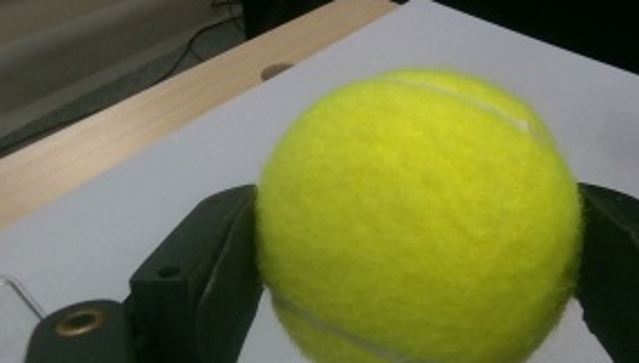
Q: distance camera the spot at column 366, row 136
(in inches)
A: Roughly 2.8 inches.
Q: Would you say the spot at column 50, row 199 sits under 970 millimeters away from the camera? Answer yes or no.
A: Yes.
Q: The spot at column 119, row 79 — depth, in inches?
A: Roughly 67.6 inches.
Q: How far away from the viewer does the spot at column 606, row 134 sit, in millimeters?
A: Roughly 447 millimeters.
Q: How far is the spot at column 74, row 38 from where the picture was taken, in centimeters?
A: Roughly 173.8 centimeters.
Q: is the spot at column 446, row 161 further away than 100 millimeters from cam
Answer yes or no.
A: No.
